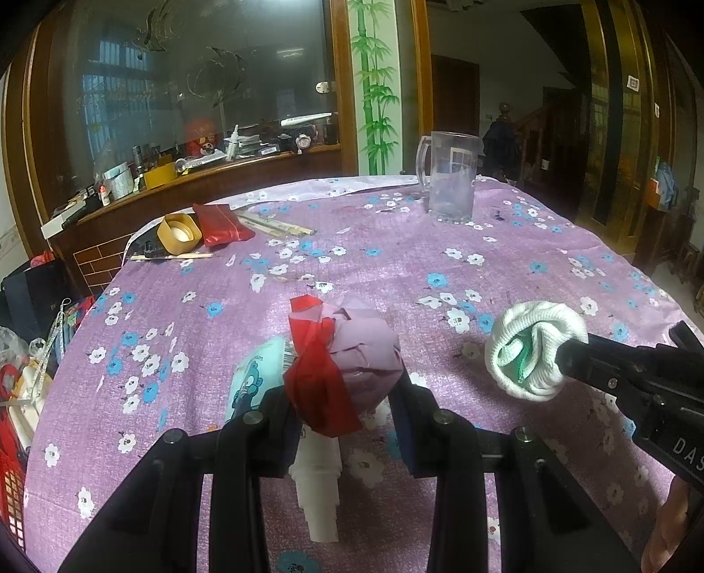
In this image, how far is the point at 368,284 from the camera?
28.9 cm

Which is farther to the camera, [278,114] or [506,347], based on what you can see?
[278,114]

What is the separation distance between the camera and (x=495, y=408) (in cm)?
16.1

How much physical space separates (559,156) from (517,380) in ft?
10.538

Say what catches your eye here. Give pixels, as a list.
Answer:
- glass mug [450,176]

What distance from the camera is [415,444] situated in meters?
0.070

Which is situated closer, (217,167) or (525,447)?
(525,447)

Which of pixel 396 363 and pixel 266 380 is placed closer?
pixel 396 363

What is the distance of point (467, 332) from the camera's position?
9.01 inches

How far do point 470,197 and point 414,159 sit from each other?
0.545 meters

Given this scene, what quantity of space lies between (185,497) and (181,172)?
87.6 cm

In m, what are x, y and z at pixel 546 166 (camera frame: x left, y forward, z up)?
(-2.161, 2.258, 1.353)

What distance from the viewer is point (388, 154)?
908 mm

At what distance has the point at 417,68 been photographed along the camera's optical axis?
0.636 metres

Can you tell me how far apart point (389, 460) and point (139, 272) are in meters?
0.441

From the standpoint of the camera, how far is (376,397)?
0.300 feet

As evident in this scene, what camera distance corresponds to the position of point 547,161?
2237 millimetres

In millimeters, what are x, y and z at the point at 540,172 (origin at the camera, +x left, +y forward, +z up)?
(-2113, 2336, 1292)
